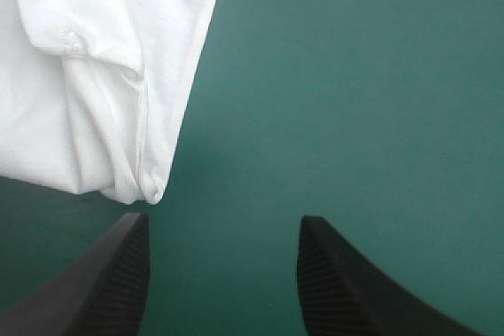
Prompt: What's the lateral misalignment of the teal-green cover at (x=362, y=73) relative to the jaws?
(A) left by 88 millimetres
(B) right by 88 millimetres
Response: (B)

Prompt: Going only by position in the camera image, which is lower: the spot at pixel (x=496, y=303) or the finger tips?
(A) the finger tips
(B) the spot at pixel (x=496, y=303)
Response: (B)

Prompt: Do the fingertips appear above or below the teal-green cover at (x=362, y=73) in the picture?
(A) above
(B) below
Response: (B)

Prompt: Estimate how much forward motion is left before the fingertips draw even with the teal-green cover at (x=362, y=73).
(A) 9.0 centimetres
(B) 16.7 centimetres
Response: (B)

